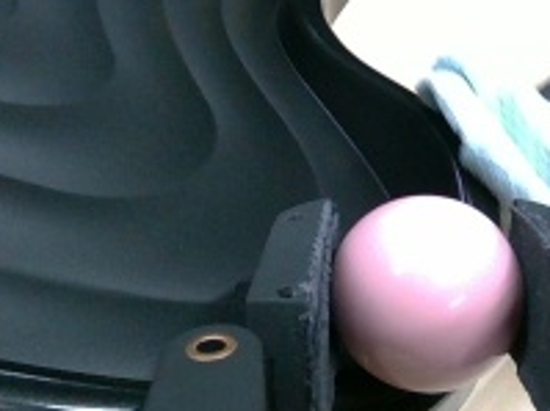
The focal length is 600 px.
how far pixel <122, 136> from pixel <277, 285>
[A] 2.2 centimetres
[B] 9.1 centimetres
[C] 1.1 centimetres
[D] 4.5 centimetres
B

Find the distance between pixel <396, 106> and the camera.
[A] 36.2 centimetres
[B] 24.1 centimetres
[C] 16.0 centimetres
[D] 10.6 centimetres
C

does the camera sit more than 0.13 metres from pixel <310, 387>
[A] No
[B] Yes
A

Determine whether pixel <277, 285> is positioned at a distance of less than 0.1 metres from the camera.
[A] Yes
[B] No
A

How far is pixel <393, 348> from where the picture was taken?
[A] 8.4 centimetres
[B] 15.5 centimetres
A

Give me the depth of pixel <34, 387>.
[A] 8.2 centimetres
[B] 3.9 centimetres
A

